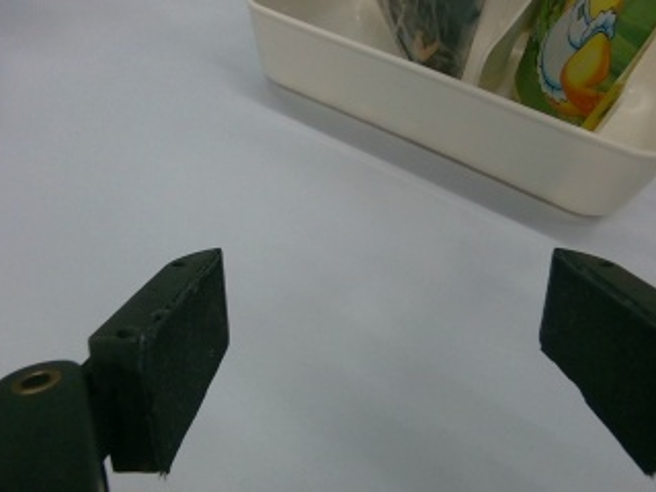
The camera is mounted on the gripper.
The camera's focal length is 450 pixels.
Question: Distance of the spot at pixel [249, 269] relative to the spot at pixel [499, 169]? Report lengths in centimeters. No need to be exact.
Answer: 13 cm

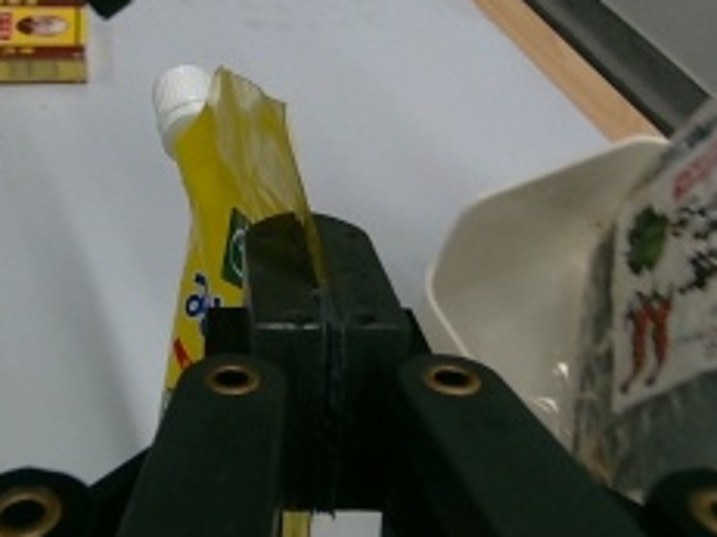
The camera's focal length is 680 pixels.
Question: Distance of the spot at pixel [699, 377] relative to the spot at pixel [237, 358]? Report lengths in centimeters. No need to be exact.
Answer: 21 cm

